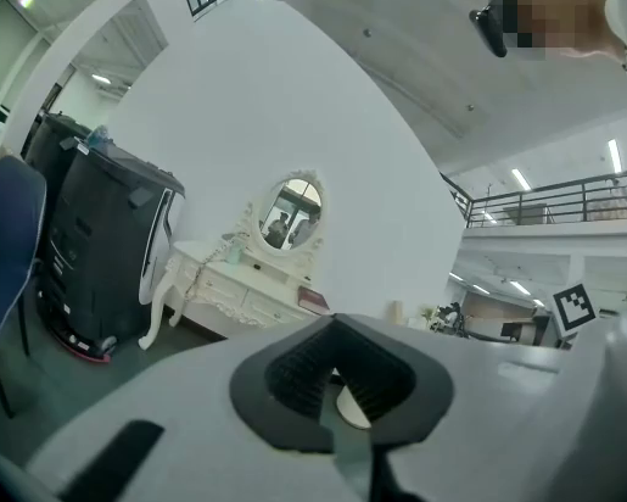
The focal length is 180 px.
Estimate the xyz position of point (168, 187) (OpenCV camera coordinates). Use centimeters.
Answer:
(-81.4, -33.1, 84.9)

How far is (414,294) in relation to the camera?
1.599 m

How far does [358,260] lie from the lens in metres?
1.475

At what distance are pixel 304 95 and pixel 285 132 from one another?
417mm

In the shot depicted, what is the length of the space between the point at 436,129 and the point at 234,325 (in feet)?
20.844

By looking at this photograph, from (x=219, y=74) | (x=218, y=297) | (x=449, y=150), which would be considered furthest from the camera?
(x=449, y=150)

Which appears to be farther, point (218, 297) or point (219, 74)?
point (219, 74)

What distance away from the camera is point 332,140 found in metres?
1.342

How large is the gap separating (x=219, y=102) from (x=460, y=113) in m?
5.480

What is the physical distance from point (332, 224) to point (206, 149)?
3.853 ft

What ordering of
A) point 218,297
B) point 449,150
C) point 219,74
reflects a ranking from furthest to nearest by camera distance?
point 449,150
point 219,74
point 218,297

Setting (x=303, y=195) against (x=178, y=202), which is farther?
(x=303, y=195)

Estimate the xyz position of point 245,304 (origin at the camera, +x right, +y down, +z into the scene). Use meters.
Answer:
(-0.380, 0.299, 0.998)

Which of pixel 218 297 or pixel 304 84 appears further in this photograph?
pixel 304 84

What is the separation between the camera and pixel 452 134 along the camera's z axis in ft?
12.419

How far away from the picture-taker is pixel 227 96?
1.173m

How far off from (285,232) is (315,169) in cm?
54.3

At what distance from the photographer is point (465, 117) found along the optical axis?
121.40 inches

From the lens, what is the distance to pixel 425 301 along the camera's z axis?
1.632 m

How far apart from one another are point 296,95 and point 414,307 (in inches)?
88.09

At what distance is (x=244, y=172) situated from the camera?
1.275 meters

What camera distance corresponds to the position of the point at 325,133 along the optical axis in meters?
1.327

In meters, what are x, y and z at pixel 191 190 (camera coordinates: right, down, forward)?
(-0.937, -0.436, 1.228)
